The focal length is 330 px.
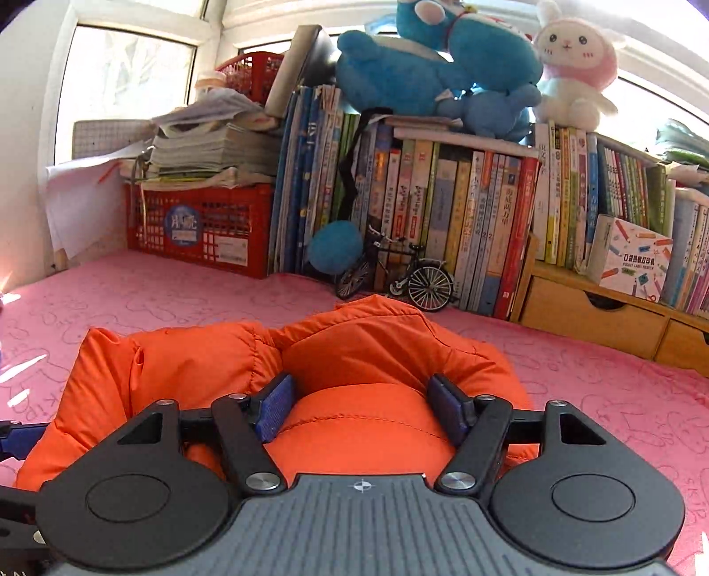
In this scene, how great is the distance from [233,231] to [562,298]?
0.474m

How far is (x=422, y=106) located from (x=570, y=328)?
35.8cm

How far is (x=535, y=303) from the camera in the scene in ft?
1.277

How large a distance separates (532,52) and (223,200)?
19.75 inches

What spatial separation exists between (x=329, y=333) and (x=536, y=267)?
348mm

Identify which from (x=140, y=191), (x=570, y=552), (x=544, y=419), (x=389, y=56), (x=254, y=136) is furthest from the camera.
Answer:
(x=140, y=191)

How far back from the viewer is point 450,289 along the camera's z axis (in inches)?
17.27

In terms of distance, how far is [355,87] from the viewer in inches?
15.24

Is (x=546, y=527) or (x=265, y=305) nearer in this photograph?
(x=546, y=527)

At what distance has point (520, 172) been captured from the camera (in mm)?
375

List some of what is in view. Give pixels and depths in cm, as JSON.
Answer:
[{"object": "jacket", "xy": [367, 345], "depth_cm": 13.2}]

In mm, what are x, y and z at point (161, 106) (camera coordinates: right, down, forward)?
(-464, -458, 558)

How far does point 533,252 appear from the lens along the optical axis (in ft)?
1.239

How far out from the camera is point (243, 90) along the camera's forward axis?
0.416 m

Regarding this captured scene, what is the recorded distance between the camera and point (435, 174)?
0.421 metres

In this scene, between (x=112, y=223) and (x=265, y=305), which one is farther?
(x=112, y=223)

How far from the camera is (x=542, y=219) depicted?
41.7cm

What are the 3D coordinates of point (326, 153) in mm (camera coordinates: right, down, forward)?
(-49, -205, 419)
